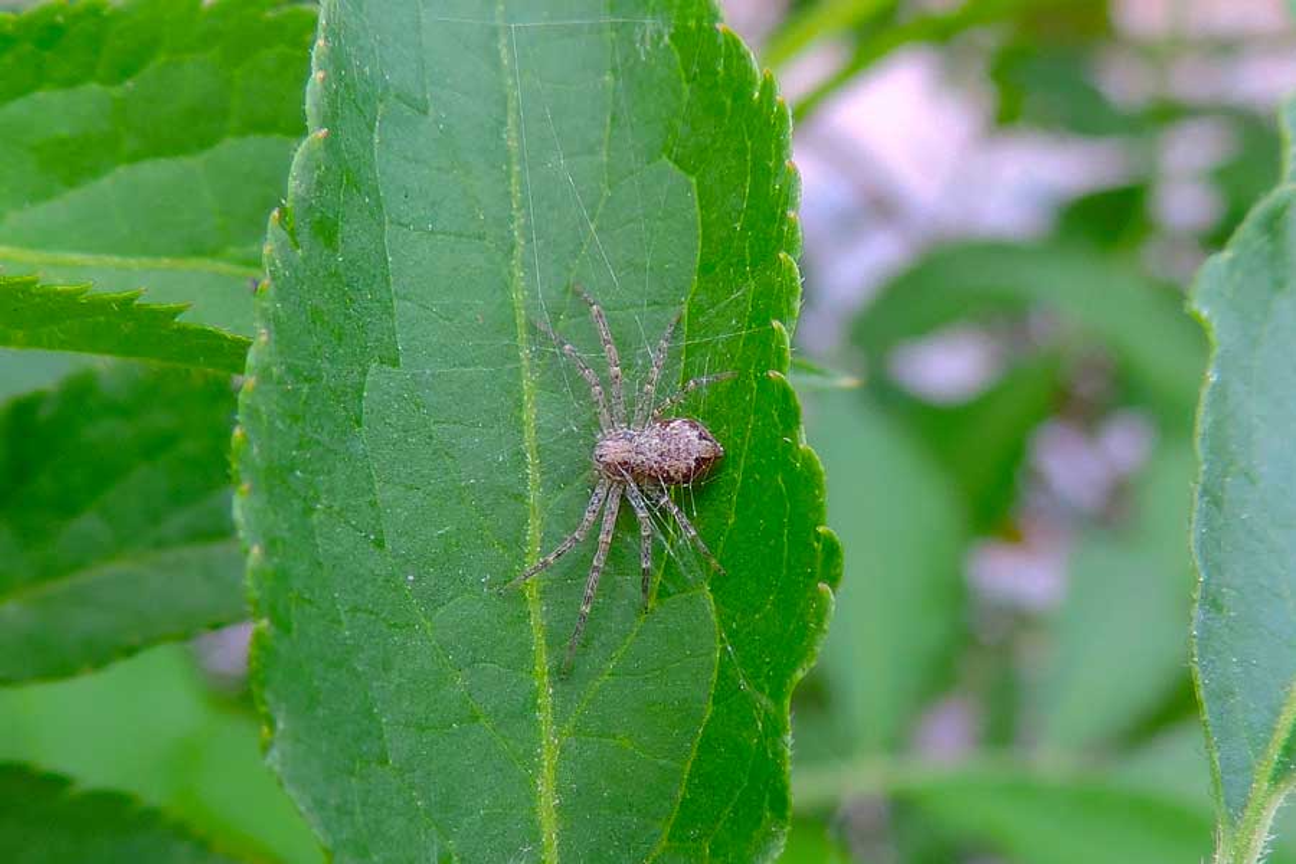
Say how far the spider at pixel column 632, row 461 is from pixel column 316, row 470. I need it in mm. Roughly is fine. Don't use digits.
Twenty-nine millimetres

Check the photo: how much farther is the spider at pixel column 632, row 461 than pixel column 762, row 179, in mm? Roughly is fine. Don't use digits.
Twenty-four millimetres

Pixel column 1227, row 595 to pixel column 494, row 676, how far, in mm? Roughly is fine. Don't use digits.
Twenty-five millimetres

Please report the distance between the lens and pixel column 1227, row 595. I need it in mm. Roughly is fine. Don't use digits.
Sixty millimetres

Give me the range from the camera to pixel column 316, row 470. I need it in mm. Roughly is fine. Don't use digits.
Fifty-eight millimetres

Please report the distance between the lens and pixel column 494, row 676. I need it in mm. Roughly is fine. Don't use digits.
Sixty millimetres

